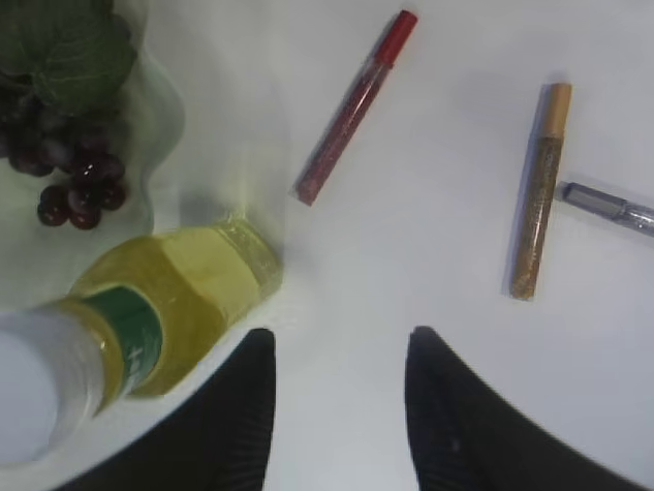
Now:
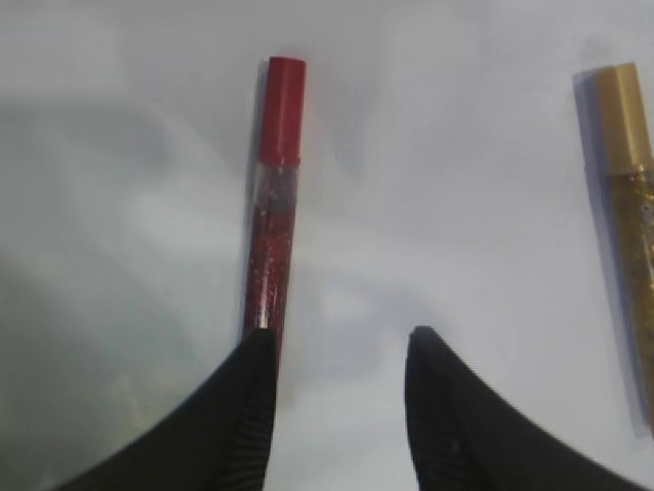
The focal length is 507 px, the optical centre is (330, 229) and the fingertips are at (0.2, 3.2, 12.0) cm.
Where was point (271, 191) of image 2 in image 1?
[372, 74]
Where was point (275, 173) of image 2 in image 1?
[379, 65]
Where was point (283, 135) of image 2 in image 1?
[391, 50]
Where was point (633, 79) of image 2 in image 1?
[569, 92]
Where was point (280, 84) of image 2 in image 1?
[401, 24]
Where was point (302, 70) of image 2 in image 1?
[414, 22]
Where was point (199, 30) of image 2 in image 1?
out of view
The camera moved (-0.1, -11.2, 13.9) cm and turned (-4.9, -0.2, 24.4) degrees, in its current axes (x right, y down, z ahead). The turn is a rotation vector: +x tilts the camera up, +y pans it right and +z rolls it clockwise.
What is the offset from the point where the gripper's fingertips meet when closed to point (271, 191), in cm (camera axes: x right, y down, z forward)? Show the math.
In image 1: (372, 74)
Lens distortion: small
With the camera's turn undone = (372, 74) rotated by (4.9, 0.2, -24.4) degrees = (296, 22)
Disparity in y = 22 − 191 = -169 px
Pixels from centre = 22 − 229 = -207 px
Depth = (focal length × move down − pixels from centre × move ahead) ÷ disparity = (507 × (-11.2) − (-207) × 13.9) ÷ (-169) = (-5678.4 − (-2877.3)) ÷ (-169) = -2801.1 ÷ (-169) = 16.6 cm
Right of the camera = (x − centre x) × depth ÷ focal length = (271 − 330) × 16.6 ÷ 507 = -1.9 cm
Down from the camera = (y − centre y) × depth ÷ focal length = (191 − 229) × 16.6 ÷ 507 = -1.2 cm
From the fingertips = (right, down, depth) − fingertips = (-1.9, -1.2, 16.6) − (0.2, 3.2, 12.0) = (-2.1, -4.4, 4.6) cm
Between the fingers? no
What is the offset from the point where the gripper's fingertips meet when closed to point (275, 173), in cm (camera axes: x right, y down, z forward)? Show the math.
In image 1: (379, 65)
Lens distortion: small
With the camera's turn undone = (379, 65) rotated by (4.9, 0.2, -24.4) degrees = (299, 11)
Disparity in y = 11 − 173 = -162 px
Pixels from centre = 11 − 229 = -218 px
Depth = (focal length × move down − pixels from centre × move ahead) ÷ disparity = (507 × (-11.2) − (-218) × 13.9) ÷ (-162) = (-5678.4 − (-3030.2)) ÷ (-162) = -2648.2 ÷ (-162) = 16.3 cm
Right of the camera = (x − centre x) × depth ÷ focal length = (275 − 330) × 16.3 ÷ 507 = -1.8 cm
Down from the camera = (y − centre y) × depth ÷ focal length = (173 − 229) × 16.3 ÷ 507 = -1.8 cm
From the fingertips = (right, down, depth) − fingertips = (-1.8, -1.8, 16.3) − (0.2, 3.2, 12.0) = (-2.0, -5.0, 4.3) cm
Between the fingers? no
